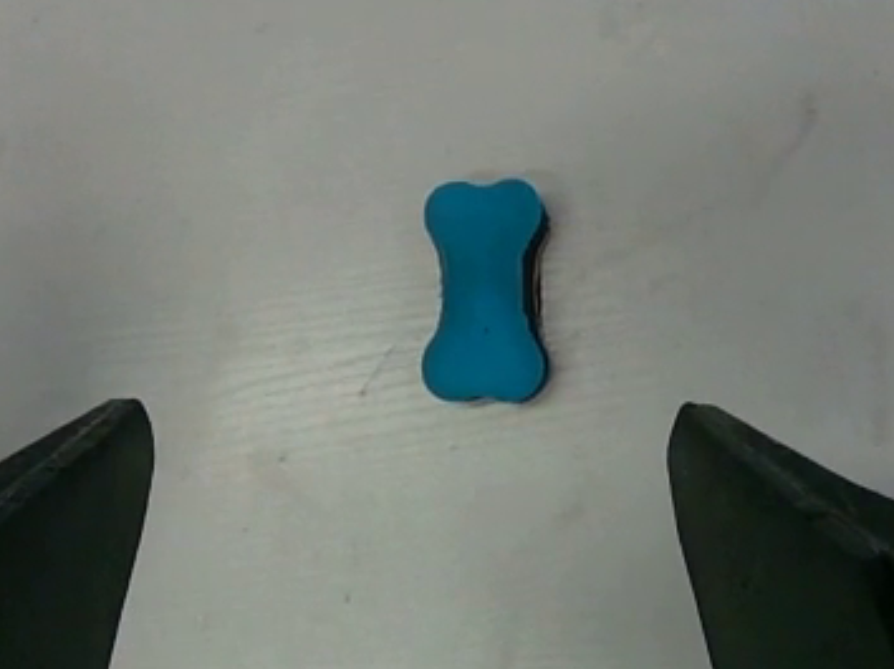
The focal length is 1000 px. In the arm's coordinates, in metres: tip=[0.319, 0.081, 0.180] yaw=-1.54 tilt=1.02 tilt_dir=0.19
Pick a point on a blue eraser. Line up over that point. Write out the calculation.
Blue eraser: pixel (486, 291)
Spot straight below the gripper: (535, 412)
Error right in the picture ≈ -0.013 m
Error up in the picture ≈ 0.037 m
Picture right, in the arm's axes = (cos(yaw), sin(yaw)) = (cos(-1.54), sin(-1.54)) = (0.031, -1.000)
Picture up, in the arm's axes = (-sin(yaw), cos(yaw)) = (1.000, 0.031)
Move = error right × picture right + error up × picture up = -0.013 × (0.031, -1.000) + 0.037 × (1.000, 0.031) = (0.037, 0.014) m
Target = tip + move = (0.319, 0.081) + (0.037, 0.014) = (0.356, 0.095) m
Length of the move = √(0.037² + 0.014²) = 0.040 m
Lined up already (within 0.02 m)? 0.040 ≥ 0.02, so no
